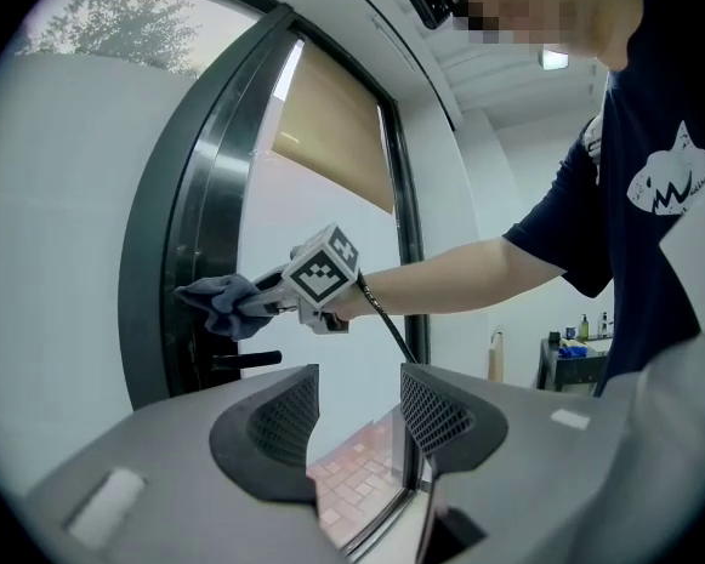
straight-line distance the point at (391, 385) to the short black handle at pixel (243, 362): 23.4 inches.
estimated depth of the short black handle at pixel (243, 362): 11.4 inches.
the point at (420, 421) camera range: 2.8 inches.
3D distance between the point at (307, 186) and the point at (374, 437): 35.2 inches.
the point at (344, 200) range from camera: 22.3 inches.
